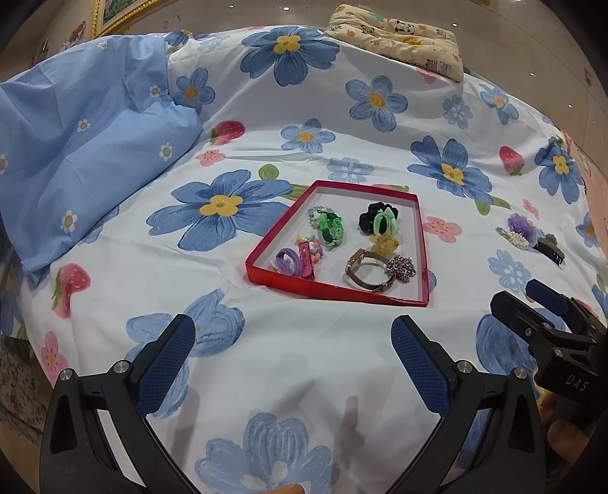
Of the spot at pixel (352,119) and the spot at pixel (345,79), the spot at pixel (352,119) is lower.
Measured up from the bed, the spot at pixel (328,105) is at 9 cm.
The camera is 17 cm above the bed.
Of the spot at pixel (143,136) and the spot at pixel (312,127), the spot at pixel (312,127) is lower.
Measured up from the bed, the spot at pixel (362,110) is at 9 cm.
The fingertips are 5 cm off the bed.
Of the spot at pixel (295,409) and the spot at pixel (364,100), the spot at pixel (364,100) is higher.
